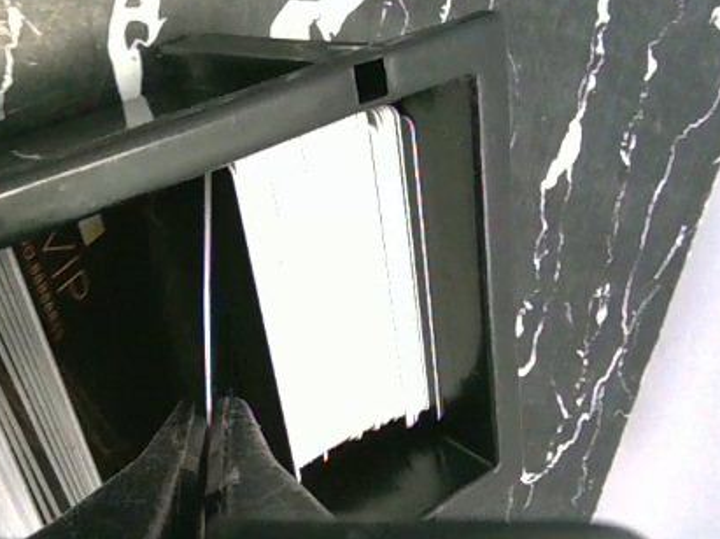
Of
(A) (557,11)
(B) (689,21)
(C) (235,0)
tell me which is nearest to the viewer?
(C) (235,0)

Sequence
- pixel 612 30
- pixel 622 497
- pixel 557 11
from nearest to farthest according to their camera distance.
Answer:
pixel 557 11
pixel 612 30
pixel 622 497

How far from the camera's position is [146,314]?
179 mm

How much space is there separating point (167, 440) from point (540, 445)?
0.277 metres

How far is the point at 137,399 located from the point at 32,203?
0.086 meters

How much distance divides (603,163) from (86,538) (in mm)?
287

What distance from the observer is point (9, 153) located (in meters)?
0.166

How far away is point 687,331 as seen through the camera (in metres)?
0.402

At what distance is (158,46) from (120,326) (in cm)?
7.3

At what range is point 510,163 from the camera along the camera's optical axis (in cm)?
28.9

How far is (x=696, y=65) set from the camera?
0.342 meters

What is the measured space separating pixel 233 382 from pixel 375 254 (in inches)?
1.78

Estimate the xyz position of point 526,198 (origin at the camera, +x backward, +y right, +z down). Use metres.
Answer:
(-0.299, 0.061, -0.026)

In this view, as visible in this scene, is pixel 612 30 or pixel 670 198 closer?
pixel 612 30

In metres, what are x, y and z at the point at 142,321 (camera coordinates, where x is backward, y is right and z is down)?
(-0.179, -0.053, 0.012)

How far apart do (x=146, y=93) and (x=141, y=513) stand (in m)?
0.137

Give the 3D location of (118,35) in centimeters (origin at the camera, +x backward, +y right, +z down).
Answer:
(-18.5, -6.0, -5.8)

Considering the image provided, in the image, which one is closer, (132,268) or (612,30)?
(132,268)

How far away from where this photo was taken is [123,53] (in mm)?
187

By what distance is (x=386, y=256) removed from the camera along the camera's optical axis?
18.3 cm

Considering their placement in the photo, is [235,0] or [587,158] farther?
[587,158]

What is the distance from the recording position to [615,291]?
0.356 meters

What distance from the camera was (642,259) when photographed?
0.361 metres
